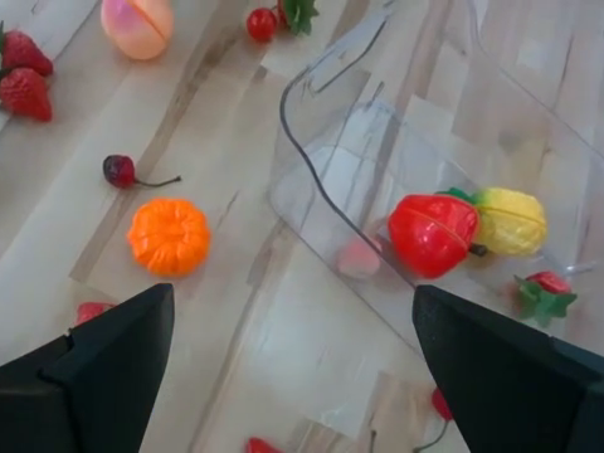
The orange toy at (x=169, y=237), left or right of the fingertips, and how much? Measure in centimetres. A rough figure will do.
left: 7 cm
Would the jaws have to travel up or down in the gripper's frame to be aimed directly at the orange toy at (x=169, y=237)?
down
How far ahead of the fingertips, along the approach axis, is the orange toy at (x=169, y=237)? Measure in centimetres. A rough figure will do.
14 cm
